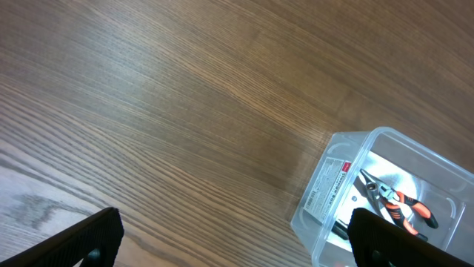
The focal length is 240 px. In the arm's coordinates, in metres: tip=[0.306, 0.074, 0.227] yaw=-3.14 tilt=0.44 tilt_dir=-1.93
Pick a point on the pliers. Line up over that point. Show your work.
Pliers: pixel (378, 188)
Where the gripper would land: (207, 150)
Gap right in the picture ≈ 0.273 m
Gap up in the picture ≈ -0.063 m
Picture right, in the arm's axes = (cos(yaw), sin(yaw)) = (cos(-3.14), sin(-3.14)) = (-1.000, -0.002)
Picture up, in the arm's axes = (-sin(yaw), cos(yaw)) = (0.002, -1.000)
Move = gap right × picture right + gap up × picture up = 0.273 × (-1.000, -0.002) + (-0.063) × (0.002, -1.000) = (-0.273, 0.062) m
Goal = tip + move = (0.306, 0.074) + (-0.273, 0.062) = (0.033, 0.136) m
Length of the move = √((-0.273)² + 0.062²) = 0.280 m
Lined up already (within 0.02 m)? 0.280 ≥ 0.02, so no
